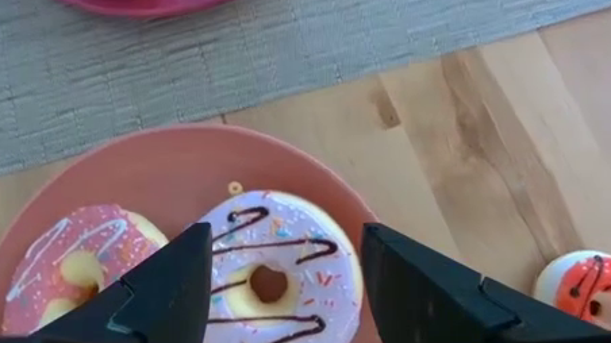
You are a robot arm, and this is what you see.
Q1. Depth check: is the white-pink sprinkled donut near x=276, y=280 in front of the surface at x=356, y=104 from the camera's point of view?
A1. Yep.

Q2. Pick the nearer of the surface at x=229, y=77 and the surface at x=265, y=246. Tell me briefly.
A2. The closer one is the surface at x=265, y=246.

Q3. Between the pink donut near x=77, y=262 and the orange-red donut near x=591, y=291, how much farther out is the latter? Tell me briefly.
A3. About 3.0 cm further away.

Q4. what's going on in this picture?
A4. a dark gripper is over a pinkish plate with two decorated donuts on it, and another donut with red icing sits on the wooden table to the right.

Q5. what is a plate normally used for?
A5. holding or serving food

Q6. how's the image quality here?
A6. a bit soft, but well lit

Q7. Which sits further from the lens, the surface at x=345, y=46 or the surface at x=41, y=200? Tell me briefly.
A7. That's the surface at x=345, y=46.

